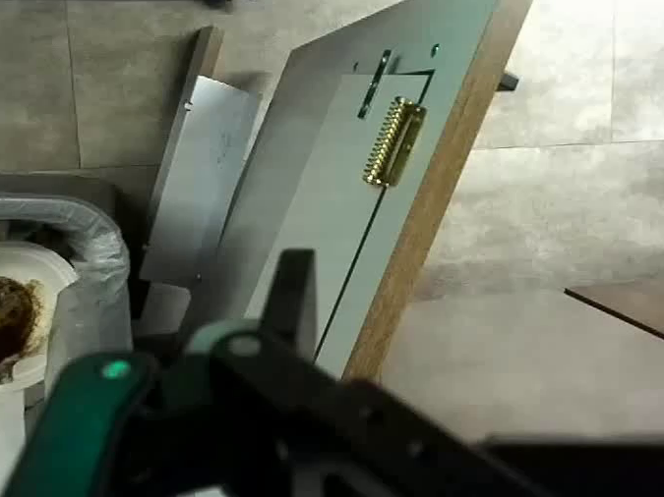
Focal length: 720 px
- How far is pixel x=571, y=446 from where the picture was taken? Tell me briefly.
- In camera coordinates, pixel x=571, y=446 has a depth of 3.7in.
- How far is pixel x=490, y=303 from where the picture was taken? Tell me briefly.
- In camera coordinates, pixel x=490, y=303 has a depth of 55.1in.
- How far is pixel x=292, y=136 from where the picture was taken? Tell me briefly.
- In camera coordinates, pixel x=292, y=136 has a depth of 33.0in.
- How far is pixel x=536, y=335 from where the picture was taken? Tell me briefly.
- In camera coordinates, pixel x=536, y=335 has a depth of 47.3in.
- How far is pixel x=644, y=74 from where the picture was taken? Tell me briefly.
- In camera coordinates, pixel x=644, y=74 has a depth of 55.7in.
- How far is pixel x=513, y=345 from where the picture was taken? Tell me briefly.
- In camera coordinates, pixel x=513, y=345 has a depth of 46.1in.
